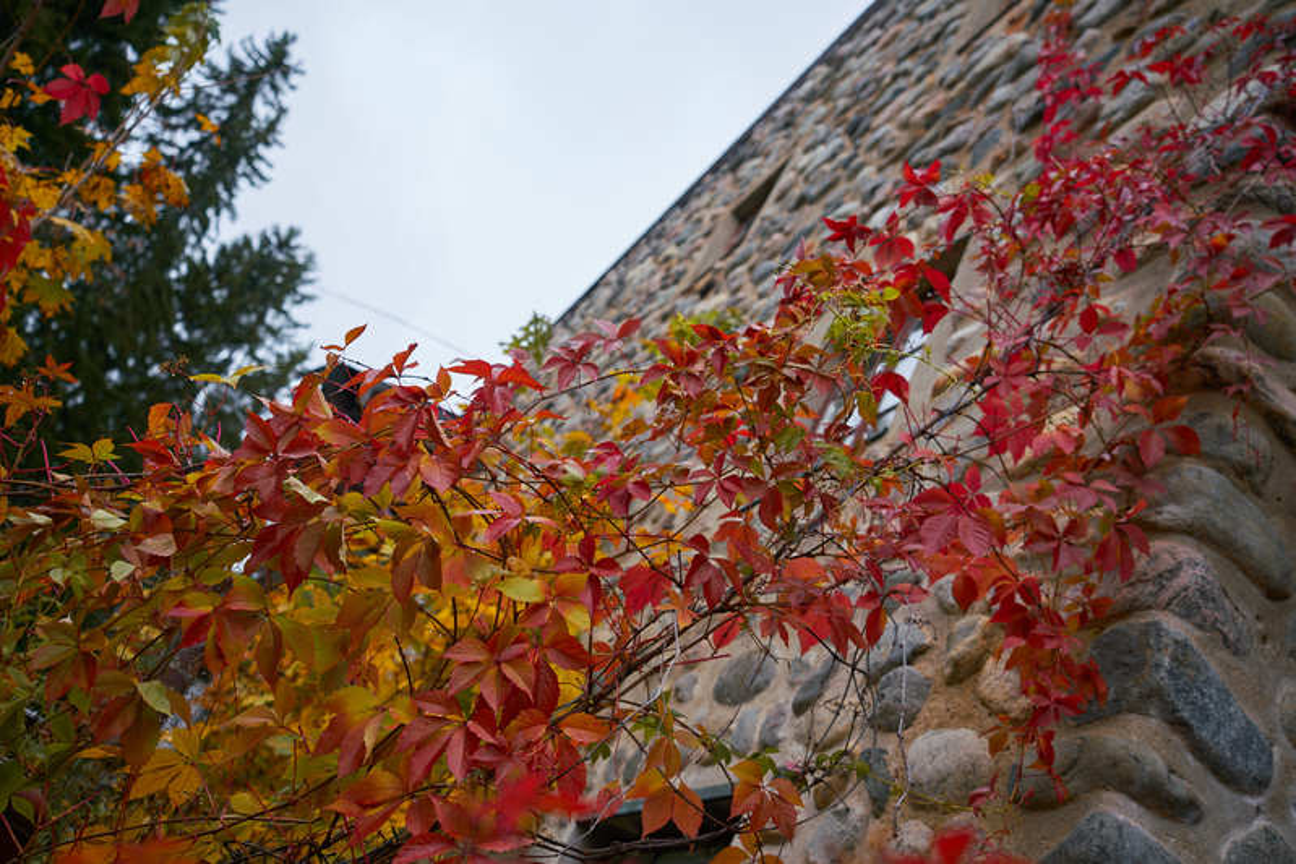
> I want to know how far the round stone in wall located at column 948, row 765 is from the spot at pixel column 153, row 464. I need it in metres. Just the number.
1.47
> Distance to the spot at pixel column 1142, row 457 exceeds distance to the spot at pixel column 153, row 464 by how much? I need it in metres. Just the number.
0.44
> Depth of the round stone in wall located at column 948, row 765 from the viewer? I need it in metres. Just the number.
1.71
